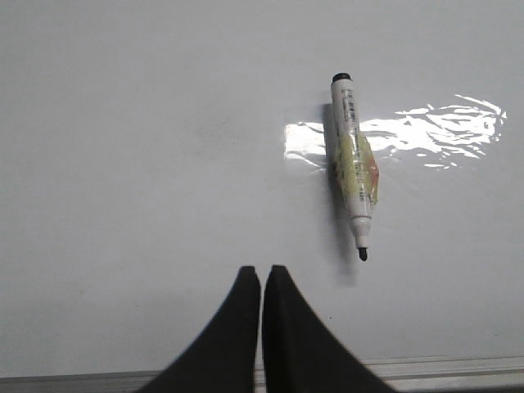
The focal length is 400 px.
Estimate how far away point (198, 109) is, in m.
0.302
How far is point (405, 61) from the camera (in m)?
0.322
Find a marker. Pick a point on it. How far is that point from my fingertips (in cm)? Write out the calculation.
Where the fingertips would meet: at (261, 295), depth ≈ 11.6 cm
Marker: at (357, 172), depth ≈ 25.4 cm
Forward = object depth − fingertip depth = 25.4 − 11.6 = 13.8 cm
Right of the fingertips ≈ 6.0 cm
Down from the fingertips ≈ -3.8 cm
Straight-line distance = √(forward² + right² + down²) = √(13.8² + 6.0² + (-3.8)²) = 15.5 cm
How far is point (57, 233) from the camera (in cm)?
26.4
